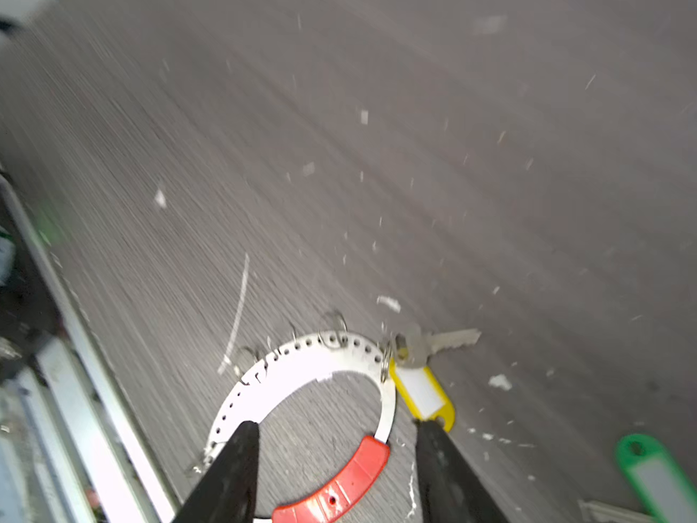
If I tell a helper to swap the yellow tag at pixel (428, 404) with the green tag at pixel (671, 499), in which direction would they carry the yellow tag at pixel (428, 404) across the image, right or left? -> Right
If you stood in front of the camera looking at it, would the green tag at pixel (671, 499) be on your left? -> Yes
After mirroring the image left-to-right, on which side of the gripper, left or right, would the yellow tag at pixel (428, 404) sit? -> Left
